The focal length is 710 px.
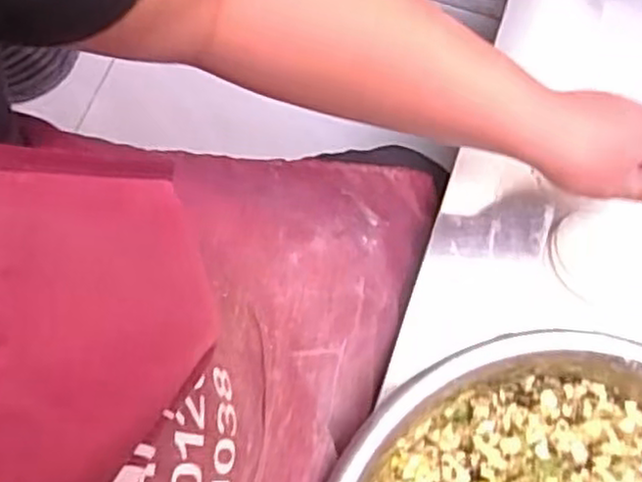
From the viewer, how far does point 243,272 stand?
0.48m

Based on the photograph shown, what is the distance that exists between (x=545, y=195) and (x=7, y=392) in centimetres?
49.0

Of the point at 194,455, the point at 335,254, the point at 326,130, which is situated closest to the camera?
the point at 194,455

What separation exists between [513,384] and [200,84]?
464mm

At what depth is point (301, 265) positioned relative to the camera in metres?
0.52

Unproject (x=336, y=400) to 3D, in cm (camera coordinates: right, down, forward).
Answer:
(1.2, 11.6, 53.2)

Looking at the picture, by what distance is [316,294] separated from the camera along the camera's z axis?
52.0 cm

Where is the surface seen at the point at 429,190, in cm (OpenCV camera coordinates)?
(10.6, -4.9, 68.1)

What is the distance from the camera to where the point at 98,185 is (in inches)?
9.54

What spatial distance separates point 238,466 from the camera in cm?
37.3

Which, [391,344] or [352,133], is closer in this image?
[391,344]

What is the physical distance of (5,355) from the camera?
187mm

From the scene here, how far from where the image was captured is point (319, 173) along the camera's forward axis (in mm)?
592

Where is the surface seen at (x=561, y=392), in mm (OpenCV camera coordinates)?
(170, 106, 494)

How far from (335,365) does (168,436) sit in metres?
0.22

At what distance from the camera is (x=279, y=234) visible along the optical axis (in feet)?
1.70

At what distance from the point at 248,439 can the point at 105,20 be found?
0.727ft

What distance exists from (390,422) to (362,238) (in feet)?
0.54

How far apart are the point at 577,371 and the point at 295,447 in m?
0.20

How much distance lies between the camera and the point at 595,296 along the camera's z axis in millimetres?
562

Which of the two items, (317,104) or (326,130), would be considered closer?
(317,104)

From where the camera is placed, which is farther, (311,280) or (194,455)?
(311,280)

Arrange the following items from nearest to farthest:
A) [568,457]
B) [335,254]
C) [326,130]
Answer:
[568,457] → [335,254] → [326,130]
